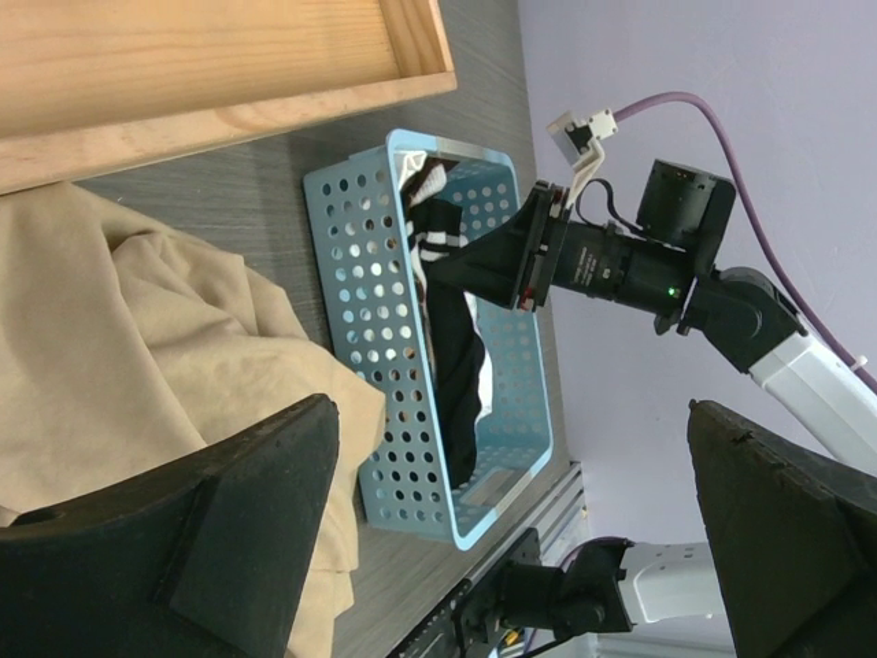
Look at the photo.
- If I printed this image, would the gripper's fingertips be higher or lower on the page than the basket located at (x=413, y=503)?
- Higher
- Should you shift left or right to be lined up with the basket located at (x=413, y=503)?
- Left
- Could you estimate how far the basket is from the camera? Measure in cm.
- 42.3cm
